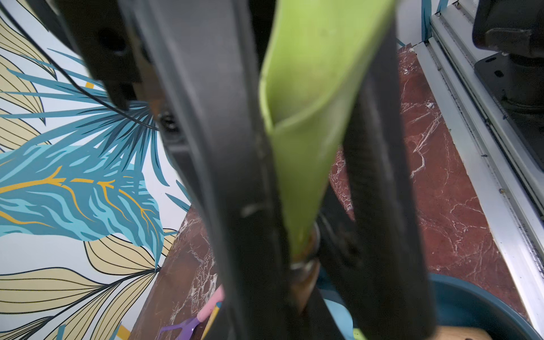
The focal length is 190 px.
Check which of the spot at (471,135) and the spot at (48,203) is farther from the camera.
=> The spot at (48,203)
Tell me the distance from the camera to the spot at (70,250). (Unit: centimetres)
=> 44.6 centimetres
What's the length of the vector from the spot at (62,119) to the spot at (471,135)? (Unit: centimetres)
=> 85.4 centimetres
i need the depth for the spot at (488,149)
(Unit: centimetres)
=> 25.8 centimetres
